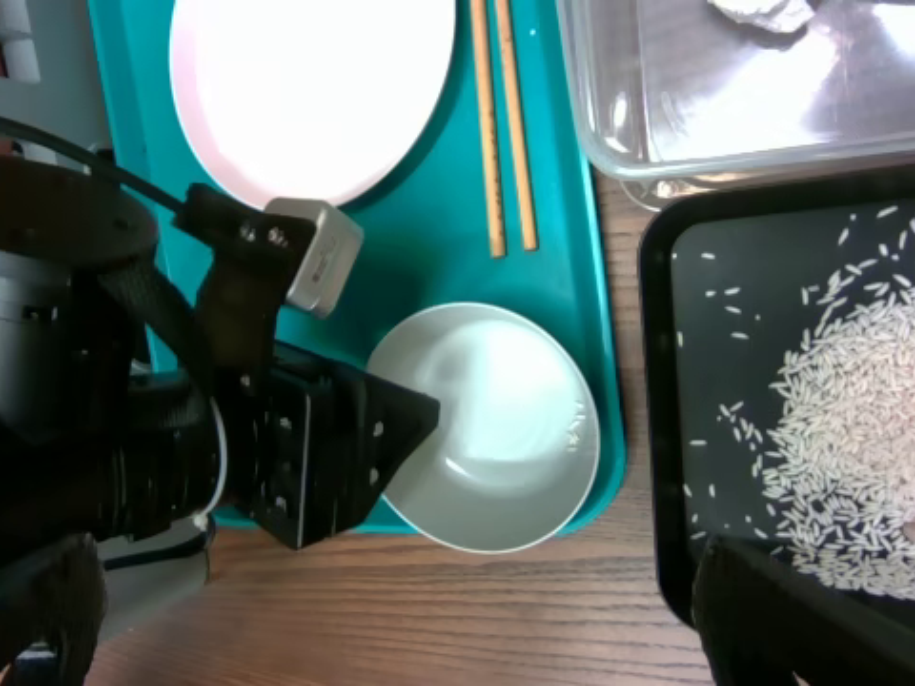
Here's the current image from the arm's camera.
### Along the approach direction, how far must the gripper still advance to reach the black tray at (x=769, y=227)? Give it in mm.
approximately 189 mm

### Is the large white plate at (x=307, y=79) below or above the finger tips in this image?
above

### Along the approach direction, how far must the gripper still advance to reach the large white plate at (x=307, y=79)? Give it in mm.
approximately 313 mm

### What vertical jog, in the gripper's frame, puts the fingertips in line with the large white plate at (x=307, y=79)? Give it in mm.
61 mm up

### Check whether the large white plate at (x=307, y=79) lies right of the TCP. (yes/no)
no

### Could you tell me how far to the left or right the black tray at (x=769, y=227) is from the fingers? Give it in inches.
6.2 in to the right

